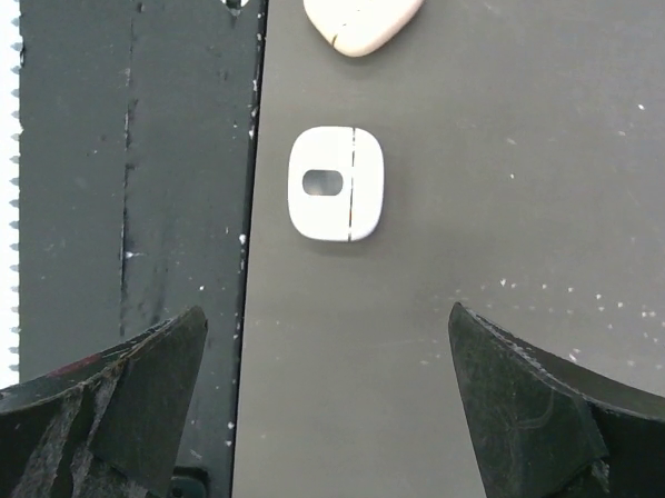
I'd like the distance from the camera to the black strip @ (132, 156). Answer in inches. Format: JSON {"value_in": 8.6}
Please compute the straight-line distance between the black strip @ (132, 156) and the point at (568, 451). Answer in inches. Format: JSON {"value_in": 8.6}
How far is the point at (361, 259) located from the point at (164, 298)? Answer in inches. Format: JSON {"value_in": 4.1}
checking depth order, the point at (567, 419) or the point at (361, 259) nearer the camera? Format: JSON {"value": "point at (567, 419)"}
